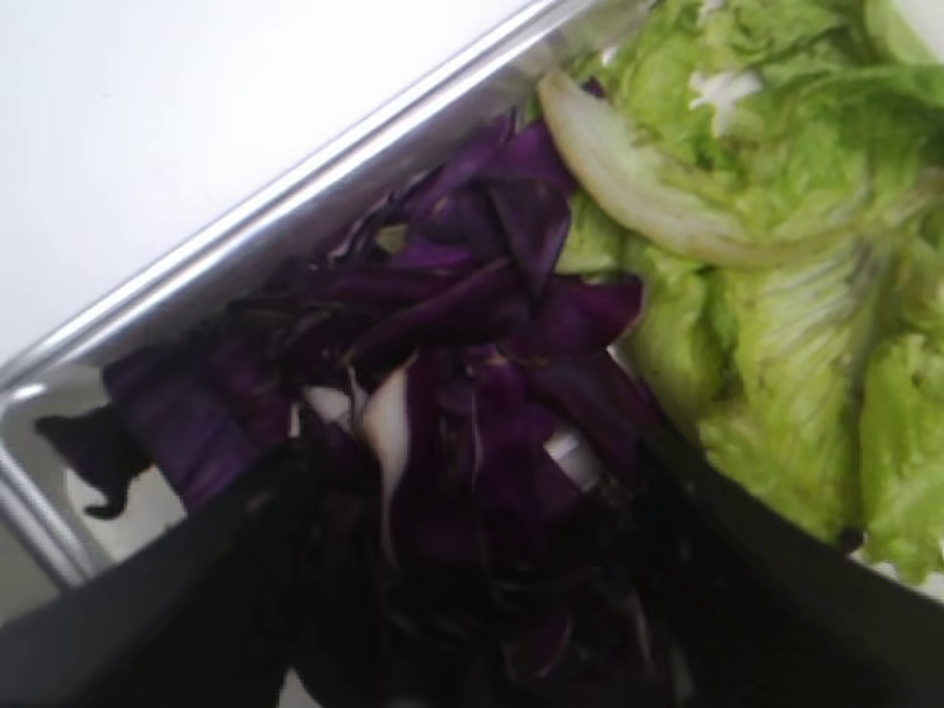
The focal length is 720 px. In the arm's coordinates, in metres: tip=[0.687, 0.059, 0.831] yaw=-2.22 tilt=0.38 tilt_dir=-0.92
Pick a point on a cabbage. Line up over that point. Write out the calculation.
Cabbage: pixel (459, 400)
Spot straight below the gripper: (471, 470)
Offset right in the picture: about -0.002 m
Offset up in the picture: about 0.012 m
Picture right, in the arm's axes = (cos(yaw), sin(yaw)) = (cos(-2.22), sin(-2.22)) = (-0.605, -0.797)
Picture up, in the arm's axes = (-sin(yaw), cos(yaw)) = (0.797, -0.605)
Move = offset right * picture right + offset up * picture up = -0.002 * (-0.605, -0.797) + 0.012 * (0.797, -0.605) = (0.011, -0.006) m
Target = tip + move = (0.687, 0.059) + (0.011, -0.006) = (0.698, 0.053) m
Distance to move = sqrt(0.011^2 + (-0.006)^2) = 0.013 m
Lined up to begin with (within 0.02 m)? 0.013 < 0.02, so yes
